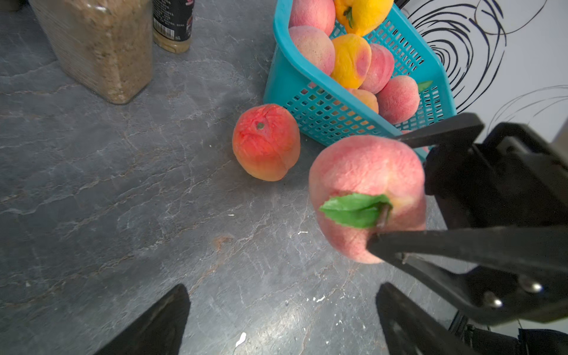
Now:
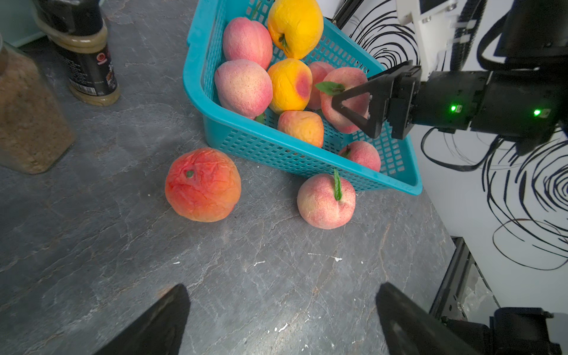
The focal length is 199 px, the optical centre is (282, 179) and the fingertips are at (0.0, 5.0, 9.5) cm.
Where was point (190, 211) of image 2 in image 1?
[256, 163]
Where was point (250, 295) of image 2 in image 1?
[293, 261]
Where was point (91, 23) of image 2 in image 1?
out of view
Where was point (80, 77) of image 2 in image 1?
[165, 16]
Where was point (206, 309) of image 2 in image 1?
[254, 265]
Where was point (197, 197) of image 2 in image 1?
[267, 149]
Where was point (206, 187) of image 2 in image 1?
[277, 140]
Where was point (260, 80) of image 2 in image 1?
[327, 48]
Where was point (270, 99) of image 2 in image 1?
[331, 71]
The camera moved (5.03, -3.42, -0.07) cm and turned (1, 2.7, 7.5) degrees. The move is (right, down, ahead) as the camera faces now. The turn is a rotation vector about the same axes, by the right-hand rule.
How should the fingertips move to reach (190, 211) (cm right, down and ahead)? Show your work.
Match in image 1: (256, 163)
Lens distortion: small
With the camera's turn undone = (256, 163) rotated by (-1, -2.7, -7.5) degrees = (245, 171)
Parallax in x = 245 - 190 = 55 px
Pixels from centre = 245 - 282 = -37 px
Depth = (focal length · move right - pixels from centre · move ahead) / parallax = (199 · 5.03 - (-37) · (-0.07)) / 55 = (1000.97 - 2.59) / 55 = 998.38 / 55 = 18.2 cm
Right of the camera = (x - centre x) · depth / focal length = (190 - 282) · 18.2 / 199 = -8.4 cm
Down from the camera = (y - centre y) · depth / focal length = (211 - 179) · 18.2 / 199 = 2.9 cm
From the fingertips = (right, down, depth) - fingertips = (-8.4, 2.9, 18.2) - (0.0, 5.0, 9.5) = (-8.4, -2.1, 8.7) cm
Between the fingers? no
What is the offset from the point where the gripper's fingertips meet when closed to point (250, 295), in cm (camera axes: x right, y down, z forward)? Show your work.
Match in image 1: (293, 261)
Lens distortion: small
With the camera's turn undone = (293, 261) rotated by (-1, -2.7, -7.5) degrees = (295, 263)
Parallax in x = 295 - 250 = 45 px
Pixels from centre = 295 - 282 = 13 px
Depth = (focal length · move right - pixels from centre · move ahead) / parallax = (199 · 5.03 - 13 · (-0.07)) / 45 = (1000.97 - (-0.91)) / 45 = 1001.88 / 45 = 22.3 cm
Right of the camera ≈ -3.6 cm
Down from the camera ≈ 12.3 cm
From the fingertips = (right, down, depth) - fingertips = (-3.6, 12.3, 22.3) - (0.0, 5.0, 9.5) = (-3.6, 7.3, 12.8) cm
Between the fingers? no
